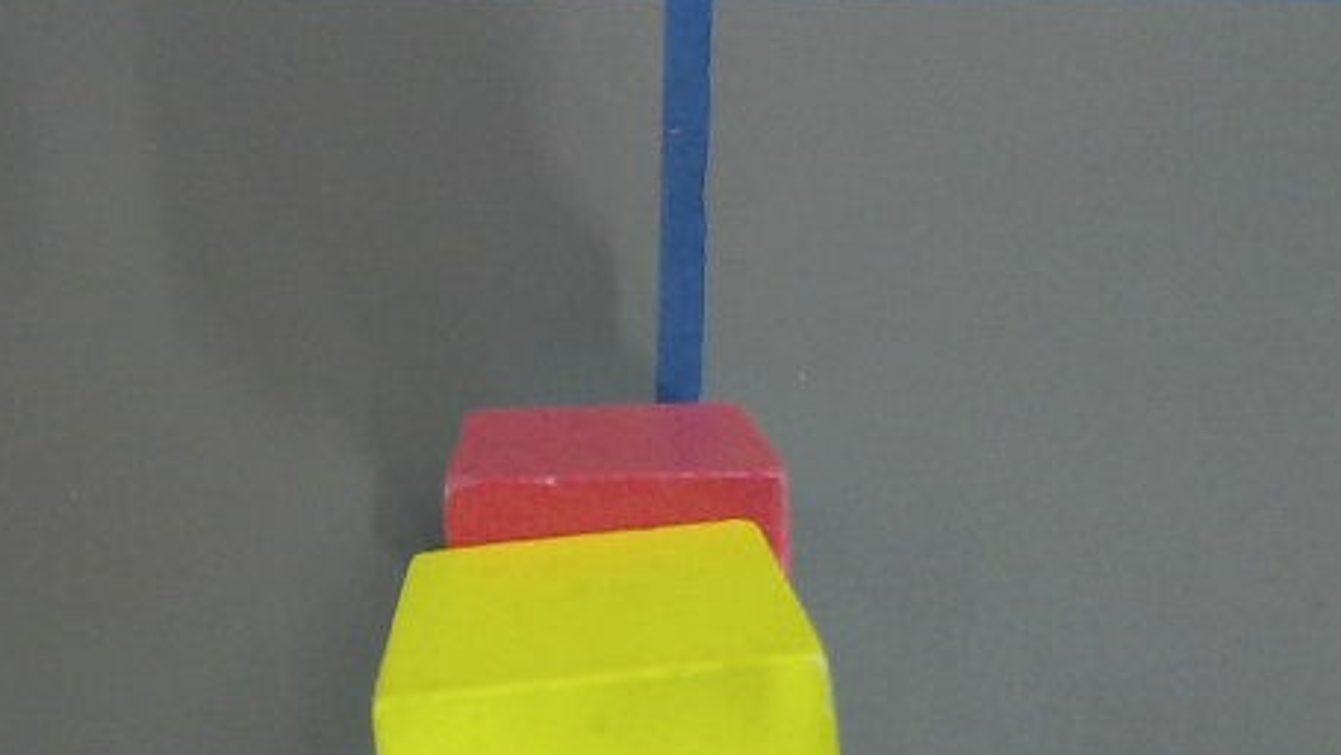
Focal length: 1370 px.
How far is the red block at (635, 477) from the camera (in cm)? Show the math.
Physical size ≈ 5.1 cm
Endpoints: (453, 465), (786, 488)
Size in the image = √((786 − 453)² + (488 − 465)²) = 334 px
Depth = focal length × physical size ÷ size in the image = 1370 × 5.1 ÷ 334 = 20.9 cm
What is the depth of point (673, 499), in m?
0.21
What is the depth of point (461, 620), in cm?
18.4
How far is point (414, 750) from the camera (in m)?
0.17
